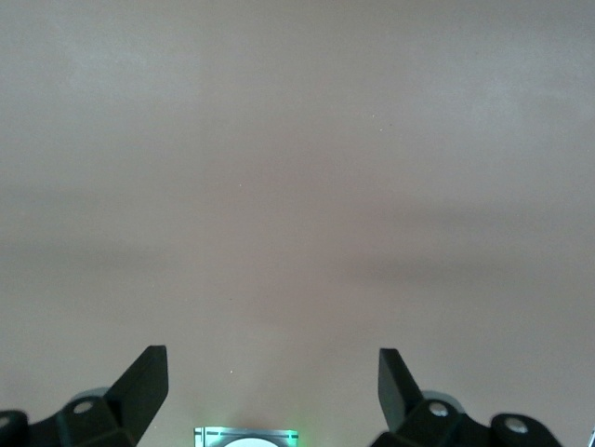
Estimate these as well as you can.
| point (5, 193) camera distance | 21 in |
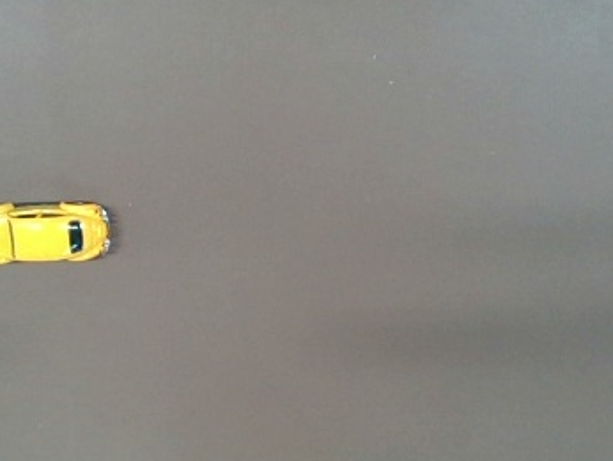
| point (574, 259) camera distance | 23 in |
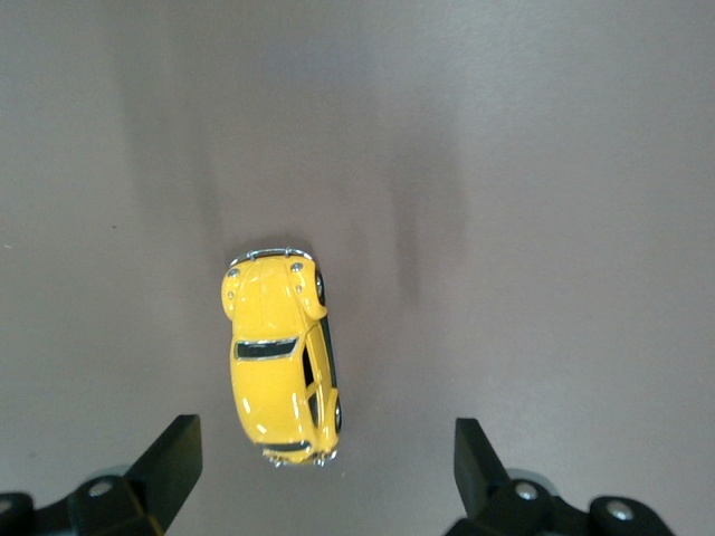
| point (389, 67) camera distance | 7 in |
